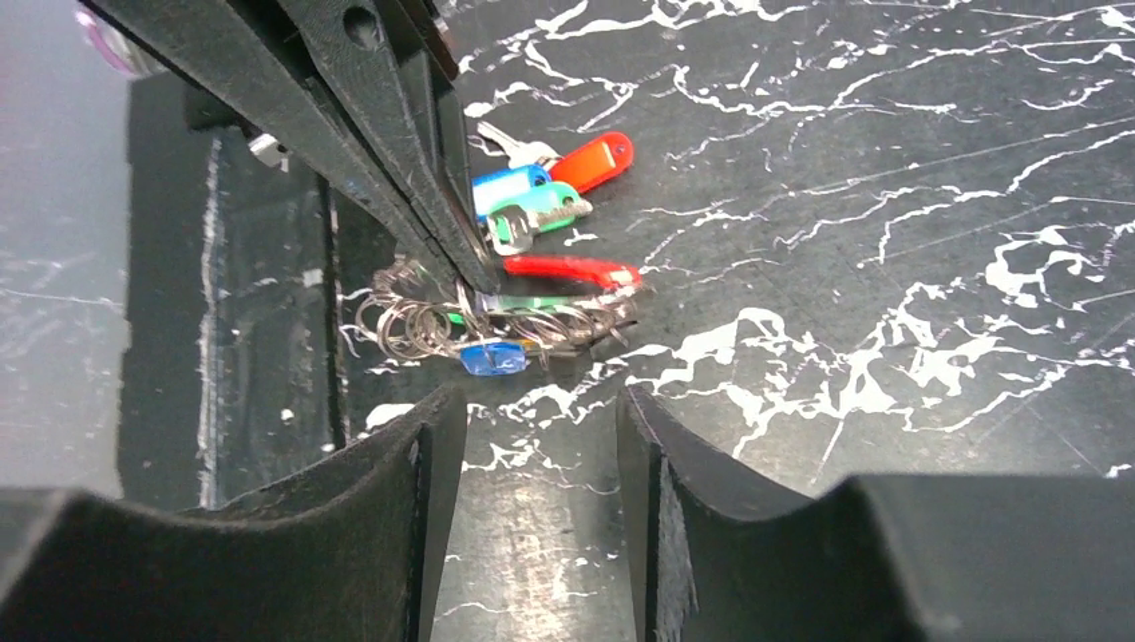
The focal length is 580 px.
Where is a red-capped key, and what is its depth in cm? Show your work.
Position in the image: (601, 159)
Edges: (563, 181), (631, 142)
Size in the image = √((631 - 563)² + (181 - 142)²) = 78 px
True size ≈ 3.9 cm
Depth = focal length · true size / size in the image = 580 · 3.9 / 78 = 29.0 cm
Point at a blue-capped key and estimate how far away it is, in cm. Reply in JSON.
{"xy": [506, 183], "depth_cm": 28.9}
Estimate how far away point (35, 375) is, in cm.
32.2
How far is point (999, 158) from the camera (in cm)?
27.3
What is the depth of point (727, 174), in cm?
29.2
